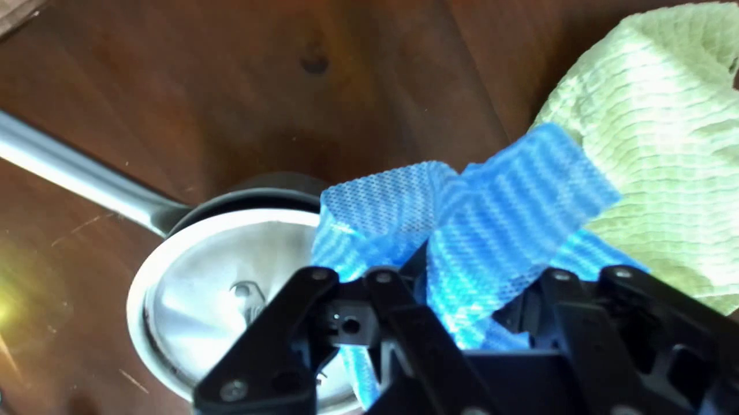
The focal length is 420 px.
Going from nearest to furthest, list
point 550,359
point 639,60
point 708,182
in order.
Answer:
point 550,359
point 639,60
point 708,182

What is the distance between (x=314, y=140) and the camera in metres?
0.322

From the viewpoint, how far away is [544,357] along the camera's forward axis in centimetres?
9.3

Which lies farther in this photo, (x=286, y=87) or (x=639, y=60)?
(x=286, y=87)

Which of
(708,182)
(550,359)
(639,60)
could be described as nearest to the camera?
(550,359)

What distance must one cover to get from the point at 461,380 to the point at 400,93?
0.861 feet

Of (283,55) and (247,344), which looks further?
(283,55)

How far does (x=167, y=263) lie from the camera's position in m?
0.254

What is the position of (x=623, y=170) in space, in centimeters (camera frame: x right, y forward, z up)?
(17.1, 29.0, 2.7)

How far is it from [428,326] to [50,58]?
33.0 centimetres

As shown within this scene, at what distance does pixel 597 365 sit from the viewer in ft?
0.269

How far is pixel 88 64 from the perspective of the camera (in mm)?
293

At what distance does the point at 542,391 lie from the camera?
0.279 feet

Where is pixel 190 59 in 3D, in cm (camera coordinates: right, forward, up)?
(-12.7, 29.5, 10.6)

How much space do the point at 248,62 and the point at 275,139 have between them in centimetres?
5.7

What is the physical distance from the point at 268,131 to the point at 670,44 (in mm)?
271

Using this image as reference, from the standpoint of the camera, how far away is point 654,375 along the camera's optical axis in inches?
4.17

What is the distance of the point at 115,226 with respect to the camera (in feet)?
1.120

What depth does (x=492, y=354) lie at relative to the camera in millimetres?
96

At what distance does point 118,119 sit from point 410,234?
26.4 centimetres

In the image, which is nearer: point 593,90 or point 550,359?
point 550,359

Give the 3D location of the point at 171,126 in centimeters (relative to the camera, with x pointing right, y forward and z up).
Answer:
(-14.9, 31.3, 6.2)

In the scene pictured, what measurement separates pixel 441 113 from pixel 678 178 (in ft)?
0.541
